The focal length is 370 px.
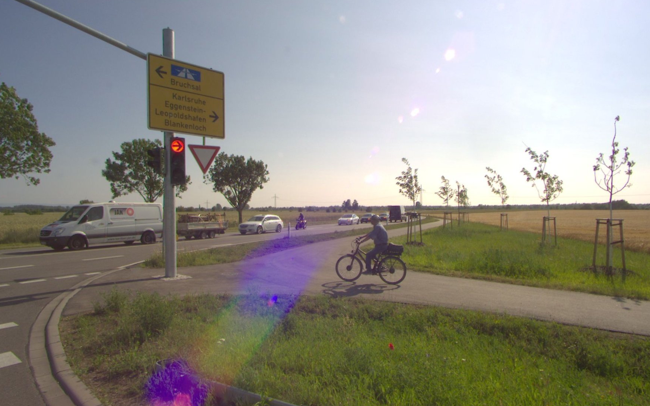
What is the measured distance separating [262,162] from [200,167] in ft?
134

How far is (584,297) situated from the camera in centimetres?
836

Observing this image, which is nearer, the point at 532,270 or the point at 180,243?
the point at 532,270

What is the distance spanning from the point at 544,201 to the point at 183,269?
68.9ft

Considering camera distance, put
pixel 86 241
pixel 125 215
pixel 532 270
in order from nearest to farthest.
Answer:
1. pixel 532 270
2. pixel 86 241
3. pixel 125 215

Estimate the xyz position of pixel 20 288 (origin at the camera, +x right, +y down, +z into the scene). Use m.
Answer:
(-6.51, 1.75, 7.66)

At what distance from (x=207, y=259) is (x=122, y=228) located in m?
9.35

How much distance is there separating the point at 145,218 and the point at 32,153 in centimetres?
1522

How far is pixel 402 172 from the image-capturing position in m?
21.6

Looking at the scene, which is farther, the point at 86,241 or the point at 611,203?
the point at 86,241

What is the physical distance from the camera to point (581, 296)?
854cm

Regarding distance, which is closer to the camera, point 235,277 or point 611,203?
point 235,277

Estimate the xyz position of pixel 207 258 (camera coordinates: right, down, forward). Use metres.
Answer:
(-4.10, 1.86, 12.62)

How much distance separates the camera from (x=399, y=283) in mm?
9330

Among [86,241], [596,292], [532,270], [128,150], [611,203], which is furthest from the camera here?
[128,150]

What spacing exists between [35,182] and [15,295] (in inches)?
1102

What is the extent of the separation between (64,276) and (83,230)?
966 cm

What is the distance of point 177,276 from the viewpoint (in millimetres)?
9362

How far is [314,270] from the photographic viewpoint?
11.2 m

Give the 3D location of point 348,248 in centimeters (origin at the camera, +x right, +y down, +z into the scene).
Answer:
(120, 230, 1893)

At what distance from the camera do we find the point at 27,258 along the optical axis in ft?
44.5

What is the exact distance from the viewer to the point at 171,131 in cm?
906

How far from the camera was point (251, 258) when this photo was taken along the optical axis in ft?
47.2
